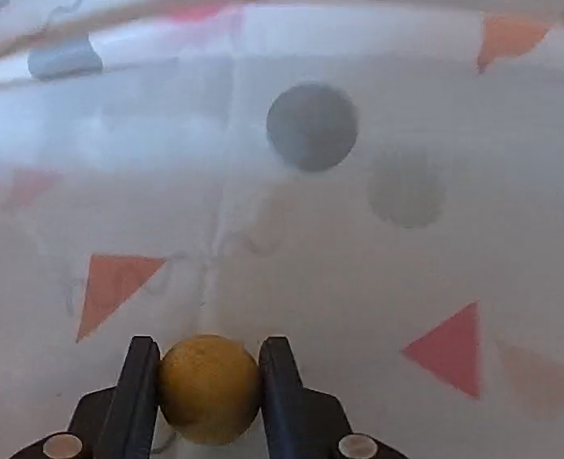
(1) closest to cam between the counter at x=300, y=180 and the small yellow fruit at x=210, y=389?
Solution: The small yellow fruit.
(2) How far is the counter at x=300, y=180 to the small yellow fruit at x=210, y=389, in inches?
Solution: 3.1 inches.
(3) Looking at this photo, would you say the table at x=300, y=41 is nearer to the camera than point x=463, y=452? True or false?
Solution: False.
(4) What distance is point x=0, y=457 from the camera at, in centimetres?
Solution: 11.9 centimetres.
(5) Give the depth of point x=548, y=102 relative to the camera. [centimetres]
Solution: 15.6 centimetres.
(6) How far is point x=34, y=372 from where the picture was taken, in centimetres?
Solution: 13.4 centimetres.
